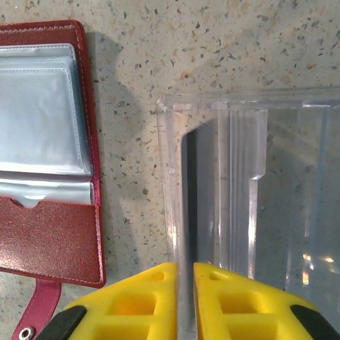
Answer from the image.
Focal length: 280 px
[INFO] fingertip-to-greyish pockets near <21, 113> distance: 4.9 inches
